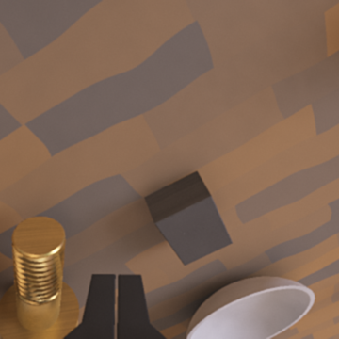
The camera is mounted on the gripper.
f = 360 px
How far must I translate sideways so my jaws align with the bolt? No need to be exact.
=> The left-right offset of the bolt with respect to the end effector is 31 millimeters left.
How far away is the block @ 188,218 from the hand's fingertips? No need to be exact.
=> The block @ 188,218 is located 44 millimeters from the end effector's fingertips.
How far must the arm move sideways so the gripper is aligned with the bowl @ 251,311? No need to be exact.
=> The left/right displacement of the bowl relative to the tool tip is 98 millimeters right.
